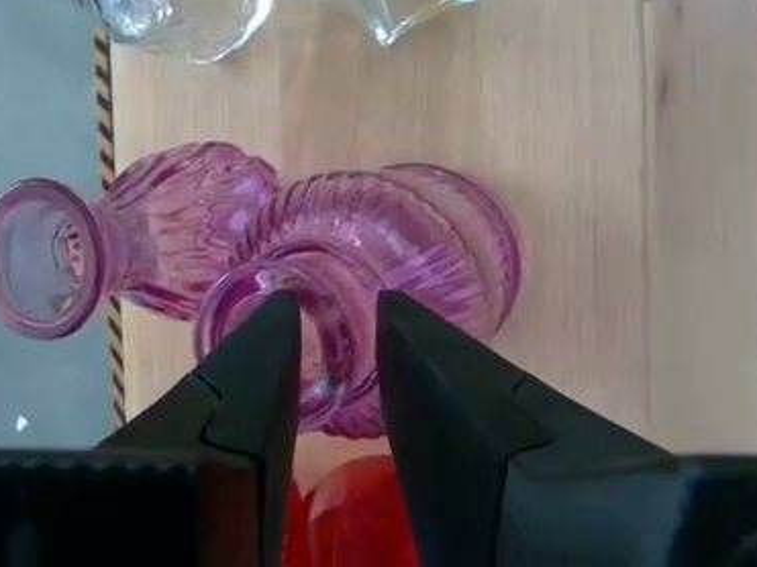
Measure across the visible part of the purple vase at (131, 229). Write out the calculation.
Actual size ~ 3.9 cm
Endpoints: (120, 176), (149, 309)
Size in pixels = sqrt((149 - 120)**2 + (309 - 176)**2) = 136 px
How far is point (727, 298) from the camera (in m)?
0.313
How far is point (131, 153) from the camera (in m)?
0.270
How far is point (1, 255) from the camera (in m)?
0.153
